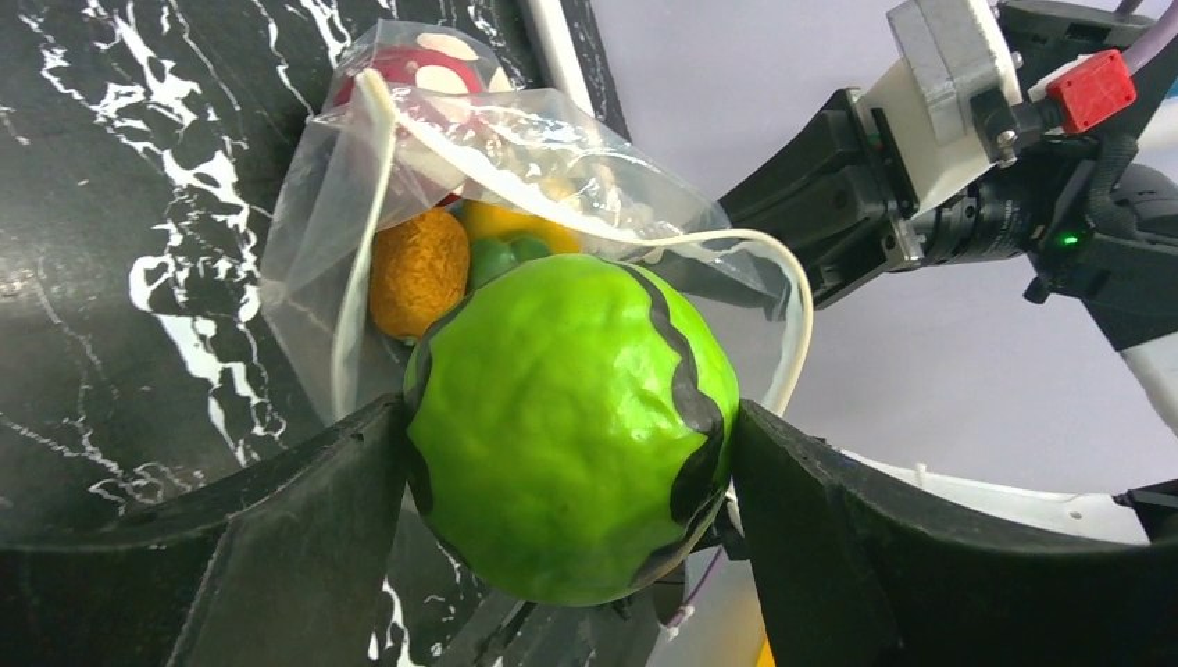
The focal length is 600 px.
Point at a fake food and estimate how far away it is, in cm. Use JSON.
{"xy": [574, 392], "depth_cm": 11.3}
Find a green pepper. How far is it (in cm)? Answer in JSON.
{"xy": [496, 256], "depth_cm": 28.5}
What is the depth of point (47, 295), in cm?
18.4
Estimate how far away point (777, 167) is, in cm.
26.3
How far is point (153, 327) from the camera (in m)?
0.209
